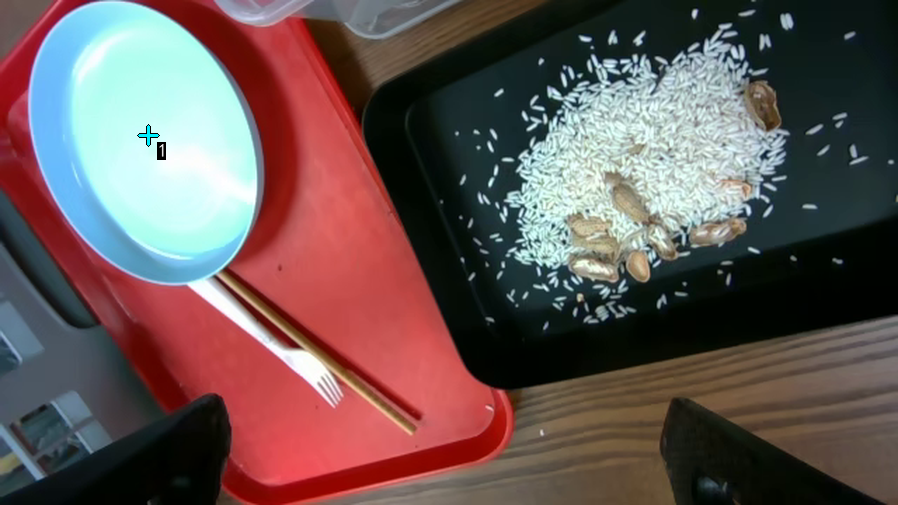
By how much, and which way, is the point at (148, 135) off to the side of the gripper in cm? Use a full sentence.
Taken left-right from the claw, the point at (148, 135) is located 21.0 centimeters to the left.

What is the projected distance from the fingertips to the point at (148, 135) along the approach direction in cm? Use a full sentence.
The fingertips would draw even with the point at (148, 135) after a forward move of 24.8 centimeters.

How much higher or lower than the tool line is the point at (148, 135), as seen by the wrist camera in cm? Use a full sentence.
In the gripper frame, the vertical correction needed to align with the point at (148, 135) is 1.4 centimeters up.

